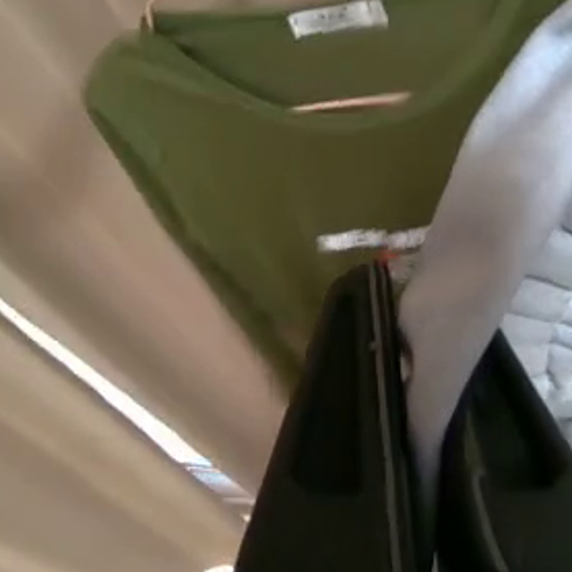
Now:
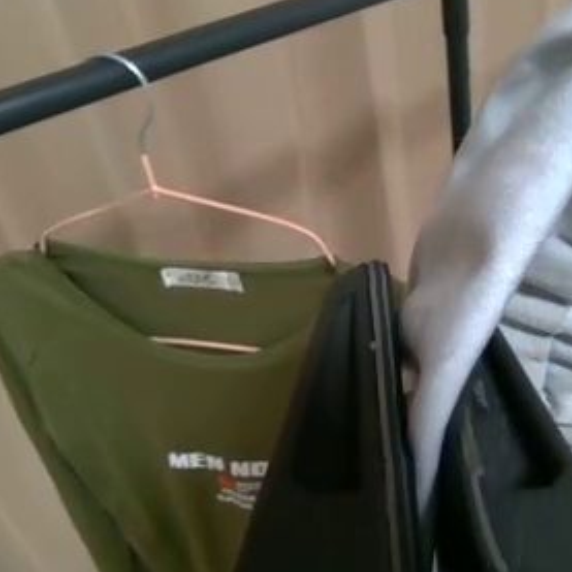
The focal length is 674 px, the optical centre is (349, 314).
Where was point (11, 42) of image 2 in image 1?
out of view
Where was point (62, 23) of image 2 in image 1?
out of view
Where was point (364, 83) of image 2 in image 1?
out of view
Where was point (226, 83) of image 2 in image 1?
out of view
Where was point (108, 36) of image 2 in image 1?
out of view
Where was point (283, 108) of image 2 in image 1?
out of view
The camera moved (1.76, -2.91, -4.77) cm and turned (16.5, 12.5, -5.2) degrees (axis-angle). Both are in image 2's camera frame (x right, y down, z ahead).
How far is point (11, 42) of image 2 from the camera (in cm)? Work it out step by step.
Match in image 1: out of view, so can't triangulate
Depth ~ 51.1 cm
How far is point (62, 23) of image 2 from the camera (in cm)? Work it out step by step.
Match in image 1: out of view, so can't triangulate
Depth ~ 52.7 cm
